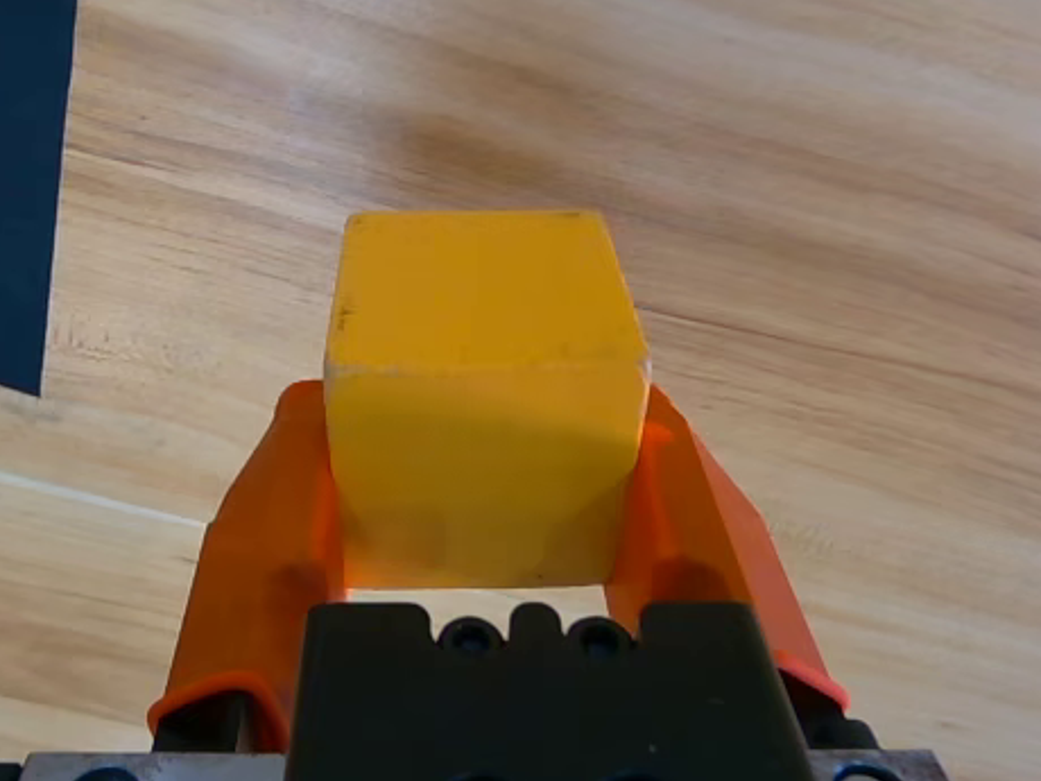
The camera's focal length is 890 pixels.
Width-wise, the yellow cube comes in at 4.0 centimeters.
